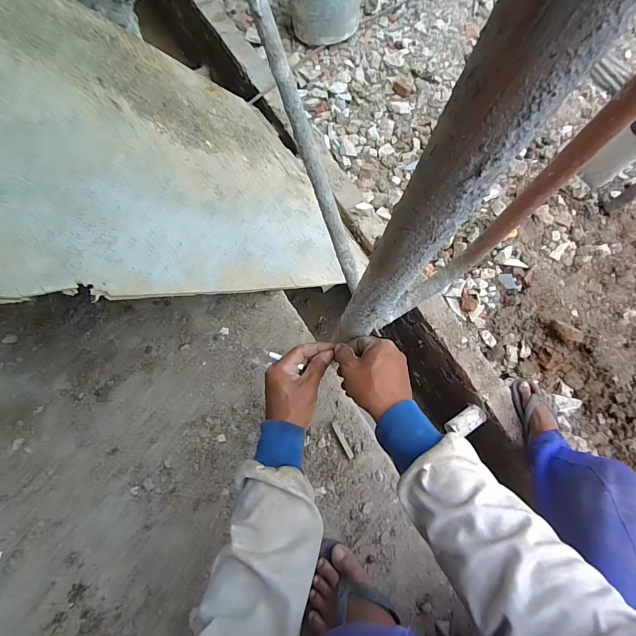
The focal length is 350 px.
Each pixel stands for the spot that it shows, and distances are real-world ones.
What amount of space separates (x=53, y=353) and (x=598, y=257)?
1.540 m

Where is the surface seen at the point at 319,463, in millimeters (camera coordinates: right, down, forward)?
(2, 240, 583)

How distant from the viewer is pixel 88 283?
0.360 metres

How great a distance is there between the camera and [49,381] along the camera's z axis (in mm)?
608

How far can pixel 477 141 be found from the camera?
15.9 centimetres

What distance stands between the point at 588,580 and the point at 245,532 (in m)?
0.298

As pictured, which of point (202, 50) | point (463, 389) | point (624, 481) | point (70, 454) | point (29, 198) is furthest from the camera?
point (202, 50)

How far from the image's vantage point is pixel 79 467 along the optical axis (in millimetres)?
564

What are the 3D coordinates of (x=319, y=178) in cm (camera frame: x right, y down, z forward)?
(0.2, -17.0, 43.0)

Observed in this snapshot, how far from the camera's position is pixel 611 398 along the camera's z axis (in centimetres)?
101.4

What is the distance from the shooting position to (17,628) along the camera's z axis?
1.573 ft

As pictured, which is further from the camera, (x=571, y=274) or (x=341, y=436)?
(x=571, y=274)

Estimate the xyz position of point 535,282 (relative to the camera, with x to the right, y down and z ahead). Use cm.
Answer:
(69.4, -11.1, 112.0)

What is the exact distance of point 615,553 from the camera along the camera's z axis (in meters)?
0.431

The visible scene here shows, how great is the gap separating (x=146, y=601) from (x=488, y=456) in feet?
3.057

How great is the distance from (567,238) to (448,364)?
61.8 cm

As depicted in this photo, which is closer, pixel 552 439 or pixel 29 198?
pixel 29 198

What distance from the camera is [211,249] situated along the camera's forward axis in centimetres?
57.7

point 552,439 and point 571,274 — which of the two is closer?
point 552,439

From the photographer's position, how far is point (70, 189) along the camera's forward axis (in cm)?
43.3

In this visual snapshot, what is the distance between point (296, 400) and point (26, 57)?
67.1cm

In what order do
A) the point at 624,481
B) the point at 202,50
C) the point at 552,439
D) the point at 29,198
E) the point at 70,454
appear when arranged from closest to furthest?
the point at 29,198, the point at 624,481, the point at 70,454, the point at 552,439, the point at 202,50

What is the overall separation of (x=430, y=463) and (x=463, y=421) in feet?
2.570
